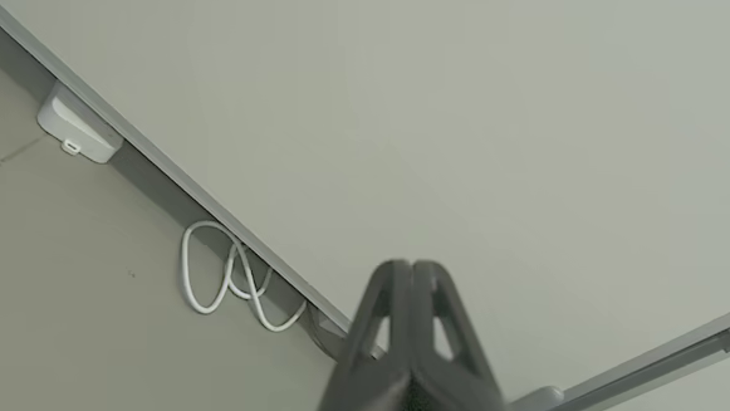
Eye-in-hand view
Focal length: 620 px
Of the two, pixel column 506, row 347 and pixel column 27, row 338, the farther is pixel column 506, row 347.
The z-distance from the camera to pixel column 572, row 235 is 75.2 cm.
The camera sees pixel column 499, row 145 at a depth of 70.8 cm.
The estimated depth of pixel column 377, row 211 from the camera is 77.6 cm.
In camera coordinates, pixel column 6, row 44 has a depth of 80.3 cm.
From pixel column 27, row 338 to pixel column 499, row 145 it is 52.5 cm.
